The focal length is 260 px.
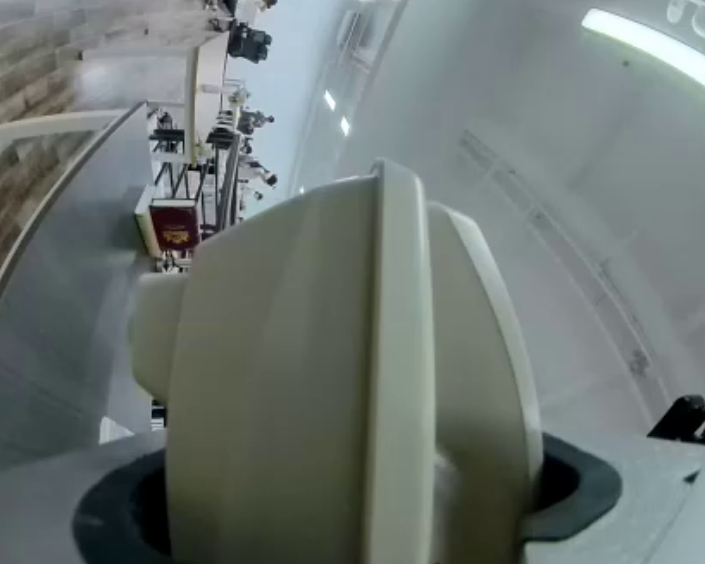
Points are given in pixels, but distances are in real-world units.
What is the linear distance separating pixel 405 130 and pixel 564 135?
63.04 inches

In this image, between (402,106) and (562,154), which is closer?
(562,154)

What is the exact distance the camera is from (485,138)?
2.50m

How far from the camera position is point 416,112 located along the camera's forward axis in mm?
2486

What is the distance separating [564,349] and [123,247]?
9.718ft

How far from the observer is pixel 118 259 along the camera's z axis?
24.37 inches

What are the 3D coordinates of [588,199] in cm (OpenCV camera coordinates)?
(189.1, -68.4, 161.8)

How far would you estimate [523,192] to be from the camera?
216.2 cm

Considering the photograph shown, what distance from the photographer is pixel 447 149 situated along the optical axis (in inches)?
113.83

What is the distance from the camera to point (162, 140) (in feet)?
6.70

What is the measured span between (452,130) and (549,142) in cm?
113.8

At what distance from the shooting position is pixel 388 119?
2525 mm

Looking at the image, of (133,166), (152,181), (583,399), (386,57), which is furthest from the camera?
(386,57)

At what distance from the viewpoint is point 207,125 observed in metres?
1.77

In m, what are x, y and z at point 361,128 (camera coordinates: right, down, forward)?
(0.087, -1.643, 2.568)

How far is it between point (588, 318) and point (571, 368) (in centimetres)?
48.2

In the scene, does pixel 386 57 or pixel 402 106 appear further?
pixel 402 106

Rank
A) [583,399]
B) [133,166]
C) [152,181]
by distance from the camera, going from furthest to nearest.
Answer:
[583,399]
[152,181]
[133,166]

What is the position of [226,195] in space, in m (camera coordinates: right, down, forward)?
(-0.922, -0.637, 1.770)

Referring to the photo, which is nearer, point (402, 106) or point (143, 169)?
point (143, 169)

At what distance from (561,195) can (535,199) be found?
24.6 cm

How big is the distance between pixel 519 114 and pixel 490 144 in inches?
17.14

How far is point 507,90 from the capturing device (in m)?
2.16
